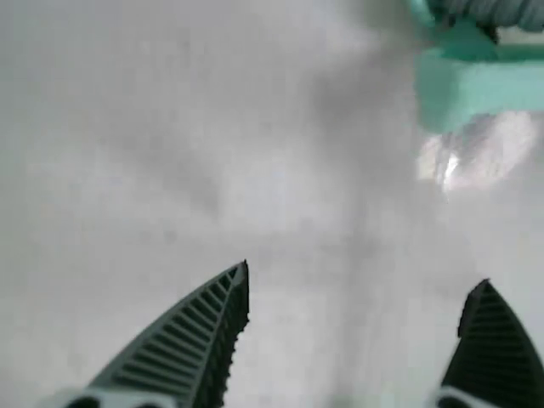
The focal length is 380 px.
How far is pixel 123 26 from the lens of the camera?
0.359ft

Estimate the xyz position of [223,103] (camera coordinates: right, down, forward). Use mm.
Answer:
(-15, -32, 119)

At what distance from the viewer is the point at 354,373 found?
180 millimetres

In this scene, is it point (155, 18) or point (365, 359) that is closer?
point (155, 18)

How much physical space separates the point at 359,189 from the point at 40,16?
109 millimetres

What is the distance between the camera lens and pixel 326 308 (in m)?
0.160

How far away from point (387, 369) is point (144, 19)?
170 mm

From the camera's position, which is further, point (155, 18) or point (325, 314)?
point (325, 314)

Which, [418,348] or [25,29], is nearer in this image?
[25,29]

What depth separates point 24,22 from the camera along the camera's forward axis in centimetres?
10.9

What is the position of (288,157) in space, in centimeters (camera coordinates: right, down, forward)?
(0.5, -1.6, 12.6)

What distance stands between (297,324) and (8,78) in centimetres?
13.6

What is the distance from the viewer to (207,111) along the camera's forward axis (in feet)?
0.394

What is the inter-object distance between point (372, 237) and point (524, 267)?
60 mm

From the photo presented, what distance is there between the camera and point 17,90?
0.118 m

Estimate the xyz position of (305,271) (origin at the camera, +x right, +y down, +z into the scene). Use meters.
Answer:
(0.013, 0.026, 0.150)

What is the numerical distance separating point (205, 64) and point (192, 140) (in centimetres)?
2.4

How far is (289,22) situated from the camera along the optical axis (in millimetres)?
108

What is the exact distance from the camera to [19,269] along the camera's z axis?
152mm

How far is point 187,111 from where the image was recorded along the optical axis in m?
0.120

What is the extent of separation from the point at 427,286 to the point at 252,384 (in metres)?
0.095
